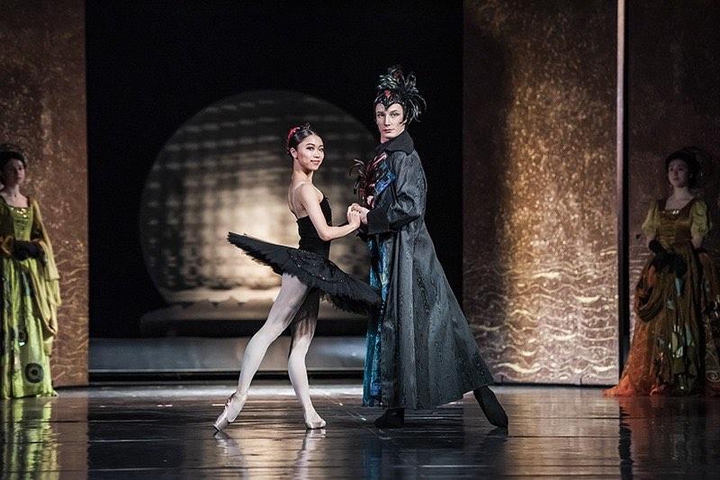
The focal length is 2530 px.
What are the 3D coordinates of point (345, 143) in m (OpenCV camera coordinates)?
(-0.10, -0.67, 17.48)

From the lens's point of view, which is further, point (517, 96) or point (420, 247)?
point (517, 96)

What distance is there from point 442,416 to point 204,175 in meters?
6.80

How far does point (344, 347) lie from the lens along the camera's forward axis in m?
17.2

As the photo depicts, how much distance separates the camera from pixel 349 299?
367 inches

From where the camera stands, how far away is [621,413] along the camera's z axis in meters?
11.1

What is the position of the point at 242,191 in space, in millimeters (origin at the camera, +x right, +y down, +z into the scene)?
(-809, -335, 17406)

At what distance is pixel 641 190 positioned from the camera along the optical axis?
1471cm

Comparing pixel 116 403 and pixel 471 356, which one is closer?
pixel 471 356

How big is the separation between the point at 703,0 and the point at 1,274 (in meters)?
4.30

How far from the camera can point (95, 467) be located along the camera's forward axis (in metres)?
7.43

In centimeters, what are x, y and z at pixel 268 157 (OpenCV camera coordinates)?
(-63, -57, 1741)

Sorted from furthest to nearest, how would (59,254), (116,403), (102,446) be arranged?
(59,254), (116,403), (102,446)

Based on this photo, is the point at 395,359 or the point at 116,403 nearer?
the point at 395,359

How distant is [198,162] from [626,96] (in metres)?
3.61

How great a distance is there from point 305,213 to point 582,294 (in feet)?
19.1

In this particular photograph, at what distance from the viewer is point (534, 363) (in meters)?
15.5

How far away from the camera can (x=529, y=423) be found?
10195 mm

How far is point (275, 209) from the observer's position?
17484 mm

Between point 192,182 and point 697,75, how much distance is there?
4182mm

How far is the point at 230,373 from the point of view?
17031 mm

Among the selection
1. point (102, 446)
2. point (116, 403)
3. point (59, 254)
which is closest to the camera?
point (102, 446)

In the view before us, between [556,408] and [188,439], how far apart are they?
3188 millimetres
